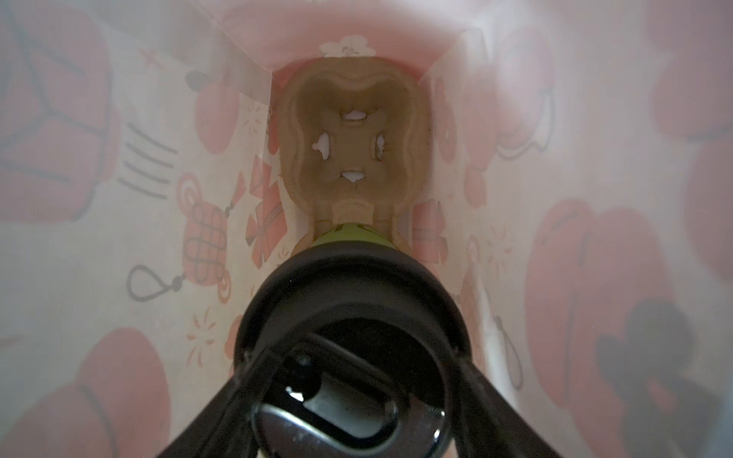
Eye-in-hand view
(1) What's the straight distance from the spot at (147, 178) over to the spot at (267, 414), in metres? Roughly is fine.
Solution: 0.08 m
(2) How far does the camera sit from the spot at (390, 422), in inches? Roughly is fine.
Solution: 3 in
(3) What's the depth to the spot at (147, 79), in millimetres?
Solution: 82 mm
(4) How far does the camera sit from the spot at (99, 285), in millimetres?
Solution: 71 mm
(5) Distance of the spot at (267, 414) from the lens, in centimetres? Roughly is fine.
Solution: 7 cm
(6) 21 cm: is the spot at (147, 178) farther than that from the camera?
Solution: no
